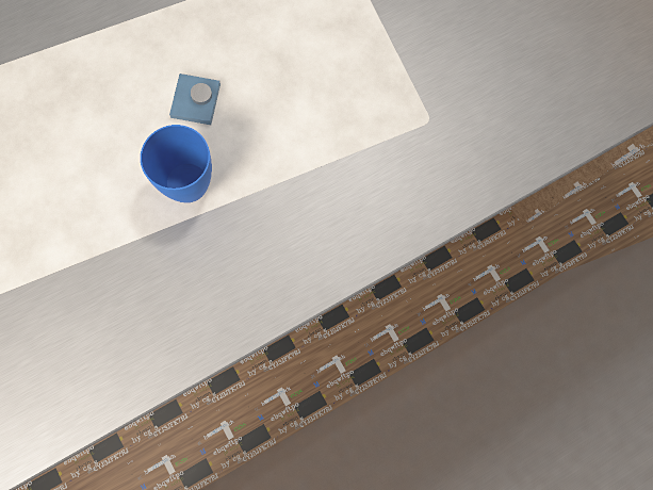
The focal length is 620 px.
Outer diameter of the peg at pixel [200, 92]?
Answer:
roughly 3 cm
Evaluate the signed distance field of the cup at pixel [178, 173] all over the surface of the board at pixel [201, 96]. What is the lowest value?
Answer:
roughly 5 cm
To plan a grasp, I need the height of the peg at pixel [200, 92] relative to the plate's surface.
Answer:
roughly 1 cm
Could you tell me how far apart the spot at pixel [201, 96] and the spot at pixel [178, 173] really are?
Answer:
roughly 11 cm
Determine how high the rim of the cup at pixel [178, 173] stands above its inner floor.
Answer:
roughly 9 cm
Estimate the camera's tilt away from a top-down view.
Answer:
roughly 13 degrees
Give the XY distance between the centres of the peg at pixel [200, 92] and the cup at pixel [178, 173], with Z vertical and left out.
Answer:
roughly 12 cm
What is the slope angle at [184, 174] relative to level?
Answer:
roughly 0 degrees
